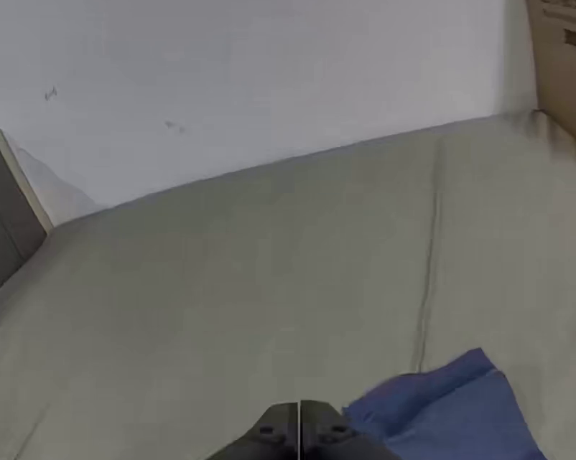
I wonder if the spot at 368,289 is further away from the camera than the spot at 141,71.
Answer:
no
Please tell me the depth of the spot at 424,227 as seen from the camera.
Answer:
59.2 cm.
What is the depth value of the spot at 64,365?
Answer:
Approximately 57.0 cm.
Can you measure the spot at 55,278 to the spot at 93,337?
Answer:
roughly 34.9 cm
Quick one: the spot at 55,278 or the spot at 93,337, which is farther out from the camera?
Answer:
The spot at 55,278 sits farther back.
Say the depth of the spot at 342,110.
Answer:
About 96.4 cm from the camera.
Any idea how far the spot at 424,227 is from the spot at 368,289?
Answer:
approx 15.1 cm
